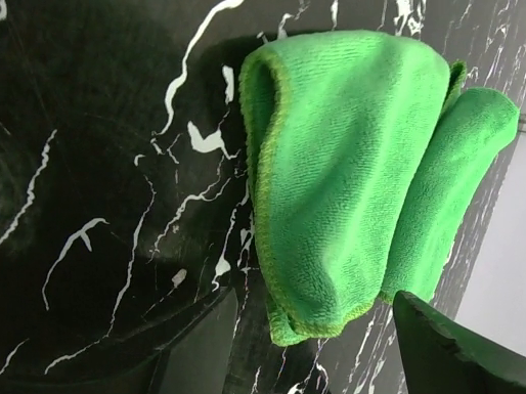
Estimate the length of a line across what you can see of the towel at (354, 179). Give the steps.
True size: about 12.2 cm
Endpoints: (339, 32), (368, 308)
Size in the image = sqrt((368 - 339)^2 + (308 - 32)^2) = 278 px
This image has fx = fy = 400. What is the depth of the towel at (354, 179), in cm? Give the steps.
Depth = focal length * true size / size in the image = 400 * 12.2 / 278 = 17.6 cm
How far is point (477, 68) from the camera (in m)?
0.374
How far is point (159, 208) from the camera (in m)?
0.125
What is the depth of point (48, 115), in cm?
9.1
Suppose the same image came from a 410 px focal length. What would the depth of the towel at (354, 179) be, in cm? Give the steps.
Depth = focal length * true size / size in the image = 410 * 12.2 / 278 = 18.0 cm
